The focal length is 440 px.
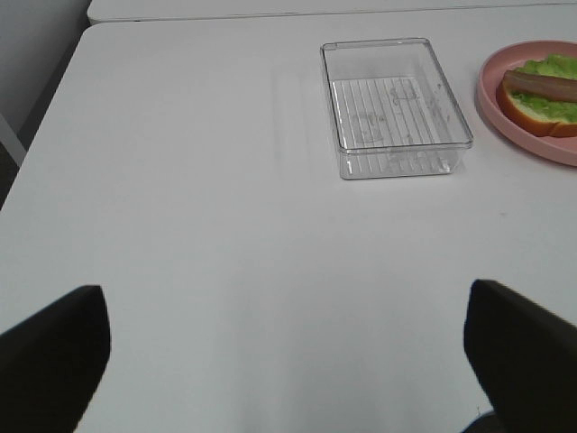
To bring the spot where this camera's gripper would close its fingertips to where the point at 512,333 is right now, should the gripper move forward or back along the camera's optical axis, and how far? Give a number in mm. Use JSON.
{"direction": "back", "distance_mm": 21}

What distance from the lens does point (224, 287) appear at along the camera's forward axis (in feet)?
1.307

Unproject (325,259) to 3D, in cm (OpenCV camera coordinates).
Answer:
(3.6, 5.8, 41.4)

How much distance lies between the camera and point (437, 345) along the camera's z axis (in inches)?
14.21

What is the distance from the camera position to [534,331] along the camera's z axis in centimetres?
9.2

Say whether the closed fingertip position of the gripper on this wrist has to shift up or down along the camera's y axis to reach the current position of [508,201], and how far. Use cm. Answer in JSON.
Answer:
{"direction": "up", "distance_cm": 2.7}

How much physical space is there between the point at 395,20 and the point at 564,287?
45.3 cm

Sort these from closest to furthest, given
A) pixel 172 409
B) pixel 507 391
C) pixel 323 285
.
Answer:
pixel 507 391
pixel 172 409
pixel 323 285

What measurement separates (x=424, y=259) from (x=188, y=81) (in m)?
0.377

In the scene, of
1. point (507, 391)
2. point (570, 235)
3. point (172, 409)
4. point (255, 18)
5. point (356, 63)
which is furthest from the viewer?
point (255, 18)

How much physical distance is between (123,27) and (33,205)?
1.120 feet

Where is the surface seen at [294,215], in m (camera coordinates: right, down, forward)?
(0.008, 0.018, 0.449)

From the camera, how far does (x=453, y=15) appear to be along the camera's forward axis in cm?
67.8

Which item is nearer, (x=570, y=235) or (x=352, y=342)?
(x=352, y=342)

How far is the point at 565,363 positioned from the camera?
83mm

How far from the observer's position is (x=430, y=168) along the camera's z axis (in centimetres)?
46.9

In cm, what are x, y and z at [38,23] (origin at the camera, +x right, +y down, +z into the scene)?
(-36.0, -25.0, 65.0)

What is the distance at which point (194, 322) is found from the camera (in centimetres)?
37.8

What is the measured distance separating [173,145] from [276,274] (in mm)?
209

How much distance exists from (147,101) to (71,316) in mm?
506

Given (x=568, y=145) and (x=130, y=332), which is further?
(x=568, y=145)

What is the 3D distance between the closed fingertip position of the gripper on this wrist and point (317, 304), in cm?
27.4

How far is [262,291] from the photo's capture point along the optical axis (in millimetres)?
395

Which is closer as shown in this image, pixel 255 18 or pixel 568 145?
pixel 568 145

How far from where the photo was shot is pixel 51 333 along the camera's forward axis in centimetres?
9.3

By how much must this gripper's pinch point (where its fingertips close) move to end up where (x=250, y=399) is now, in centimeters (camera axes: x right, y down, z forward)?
(-2.8, 12.1, 21.8)

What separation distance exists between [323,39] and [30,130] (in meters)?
0.438
